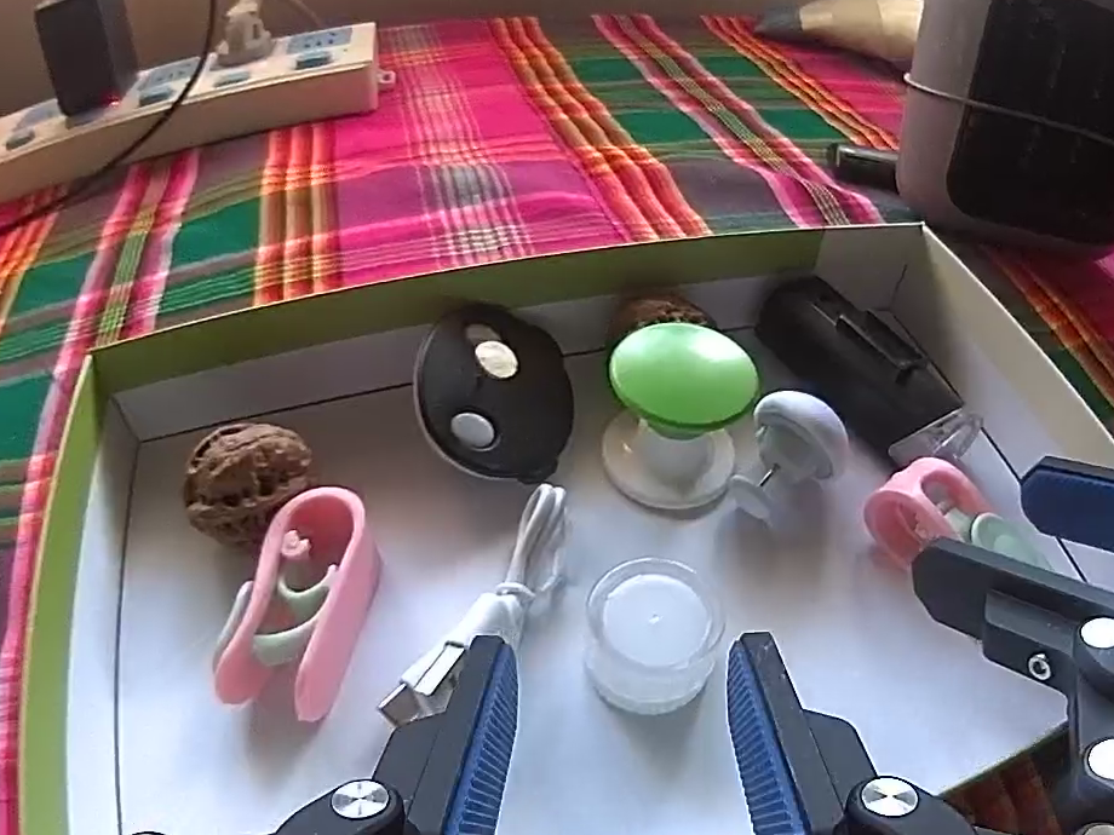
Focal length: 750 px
In a left-right mirrored copy of this photo, which side shows the walnut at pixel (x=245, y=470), left or right?
A. right
B. left
A.
If you cut the photo in half but wanted to keep the walnut, which half would you throw away, right or left?
A. left
B. right
B.
